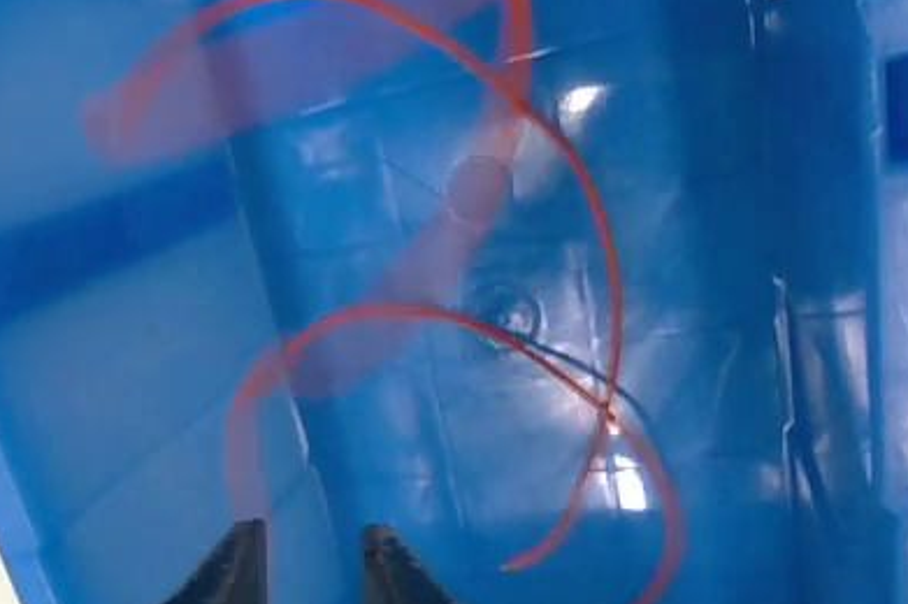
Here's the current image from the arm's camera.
Query: Q: how far are the fingertips from the blue plastic bin near x=760, y=52?
Result: I'd put it at 13.7 cm.
